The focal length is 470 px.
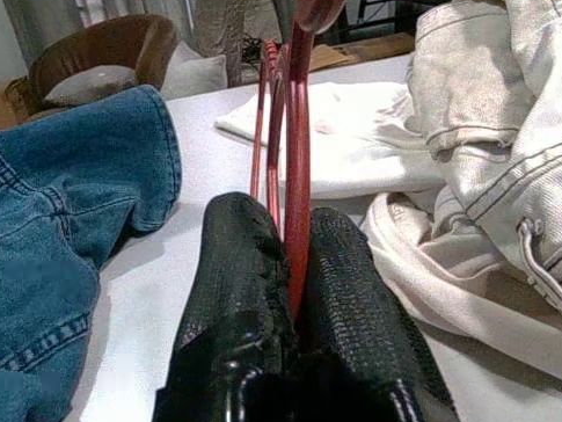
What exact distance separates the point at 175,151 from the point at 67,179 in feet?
0.27

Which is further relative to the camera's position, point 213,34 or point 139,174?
point 213,34

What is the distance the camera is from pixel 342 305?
6.5 cm

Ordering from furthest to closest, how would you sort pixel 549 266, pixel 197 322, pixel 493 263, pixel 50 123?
pixel 50 123
pixel 493 263
pixel 549 266
pixel 197 322

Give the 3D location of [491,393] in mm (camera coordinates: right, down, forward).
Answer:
(84, 73, 200)

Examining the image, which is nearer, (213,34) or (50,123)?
(50,123)

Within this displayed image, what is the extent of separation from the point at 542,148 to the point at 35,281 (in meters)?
0.24

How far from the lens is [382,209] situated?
0.28 metres

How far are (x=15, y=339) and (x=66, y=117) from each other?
0.545ft

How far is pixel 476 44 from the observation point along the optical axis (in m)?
0.28

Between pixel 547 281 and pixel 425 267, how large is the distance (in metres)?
0.07

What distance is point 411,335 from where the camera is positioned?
0.212ft

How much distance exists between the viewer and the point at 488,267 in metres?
0.22

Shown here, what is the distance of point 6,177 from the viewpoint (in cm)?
30.7

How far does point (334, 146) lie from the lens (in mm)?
388

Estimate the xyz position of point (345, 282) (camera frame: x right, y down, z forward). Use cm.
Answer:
(0.9, 1.0, 6.8)

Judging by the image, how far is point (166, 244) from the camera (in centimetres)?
33.3
